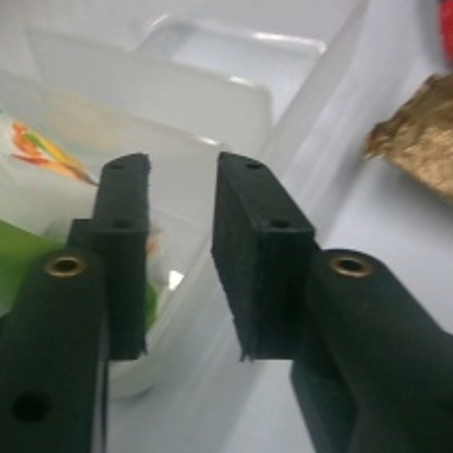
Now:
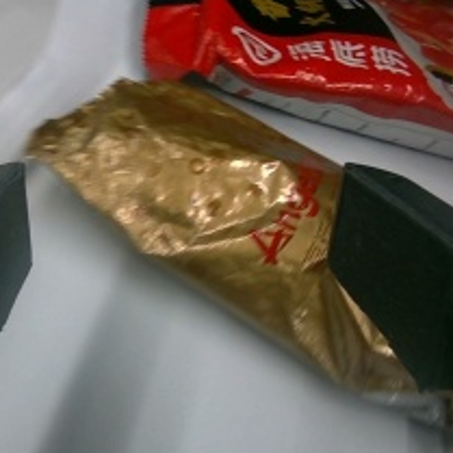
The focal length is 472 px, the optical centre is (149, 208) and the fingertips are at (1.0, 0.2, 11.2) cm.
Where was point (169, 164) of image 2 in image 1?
out of view
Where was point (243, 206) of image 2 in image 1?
out of view
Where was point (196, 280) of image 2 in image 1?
out of view
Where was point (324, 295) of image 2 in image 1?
out of view
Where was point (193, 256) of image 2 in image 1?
out of view
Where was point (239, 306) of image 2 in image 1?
out of view
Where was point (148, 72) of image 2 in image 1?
[452, 63]
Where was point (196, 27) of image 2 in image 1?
out of view
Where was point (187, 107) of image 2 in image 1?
out of view
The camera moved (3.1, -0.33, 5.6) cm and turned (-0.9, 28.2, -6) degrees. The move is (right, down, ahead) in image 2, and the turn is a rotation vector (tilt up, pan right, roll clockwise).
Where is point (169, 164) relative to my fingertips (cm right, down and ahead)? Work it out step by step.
In image 1: out of view, so can't triangulate
Depth by eye ~ 16.4 cm
Right of the camera = (x - centre x) * depth / focal length = (169 - 149) * 16.4 / 472 = 0.7 cm
Down from the camera = (y - centre y) * depth / focal length = (164 - 208) * 16.4 / 472 = -1.5 cm
Offset = (right, down, depth) - fingertips = (0.7, -1.5, 16.4) - (1.0, 0.2, 11.2) = (-0.3, -1.7, 5.2) cm
If I closed now, would that point be between the fingertips? no
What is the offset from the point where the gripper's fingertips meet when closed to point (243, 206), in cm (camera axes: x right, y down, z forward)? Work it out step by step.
In image 1: out of view, so can't triangulate
Depth by eye ~ 16.2 cm
Right of the camera = (x - centre x) * depth / focal length = (243 - 149) * 16.2 / 472 = 3.2 cm
Down from the camera = (y - centre y) * depth / focal length = (206 - 208) * 16.2 / 472 = -0.1 cm
Offset = (right, down, depth) - fingertips = (3.2, -0.1, 16.2) - (1.0, 0.2, 11.2) = (2.2, -0.3, 5.0) cm
If I closed now, would that point be between the fingertips? no
